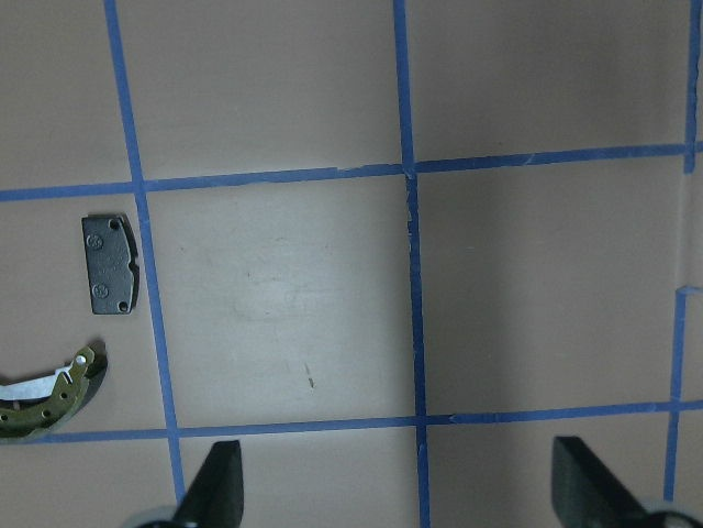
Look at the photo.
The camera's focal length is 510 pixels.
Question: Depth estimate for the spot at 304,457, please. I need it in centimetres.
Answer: 49.9 cm

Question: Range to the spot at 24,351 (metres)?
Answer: 0.483 m

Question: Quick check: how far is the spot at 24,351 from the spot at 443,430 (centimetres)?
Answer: 40.7 cm

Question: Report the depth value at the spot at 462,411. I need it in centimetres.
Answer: 48.8 cm

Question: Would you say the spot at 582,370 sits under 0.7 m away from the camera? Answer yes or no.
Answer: yes

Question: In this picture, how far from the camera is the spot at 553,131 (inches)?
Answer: 17.3 in

